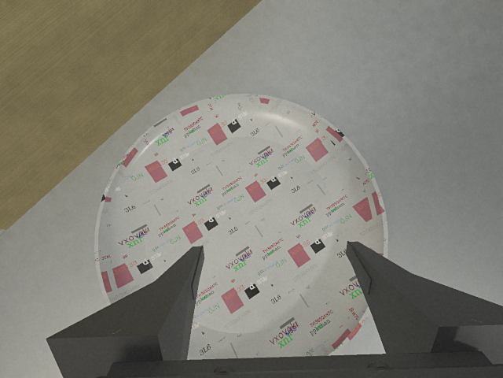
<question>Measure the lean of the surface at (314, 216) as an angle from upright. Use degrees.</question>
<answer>90 deg</answer>
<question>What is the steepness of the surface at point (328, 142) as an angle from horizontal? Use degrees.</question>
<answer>40 deg</answer>
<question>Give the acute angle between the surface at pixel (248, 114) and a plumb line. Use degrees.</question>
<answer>57 deg</answer>
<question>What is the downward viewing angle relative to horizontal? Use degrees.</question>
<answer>75 deg</answer>
